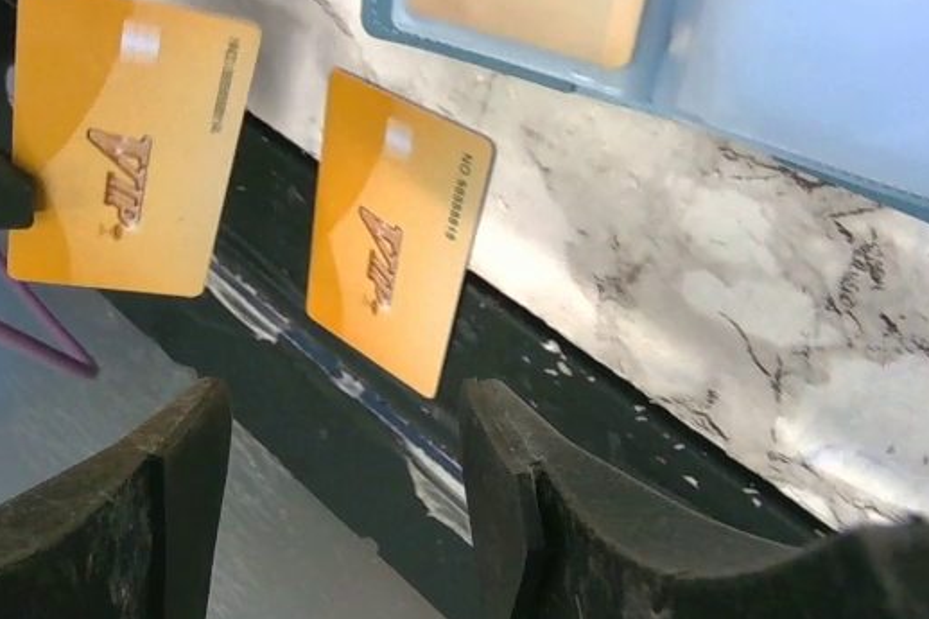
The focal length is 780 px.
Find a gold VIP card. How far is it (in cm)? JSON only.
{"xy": [137, 67], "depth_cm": 17.7}
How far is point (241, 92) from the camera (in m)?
0.180
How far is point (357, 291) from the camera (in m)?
0.235
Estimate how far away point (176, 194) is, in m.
0.198
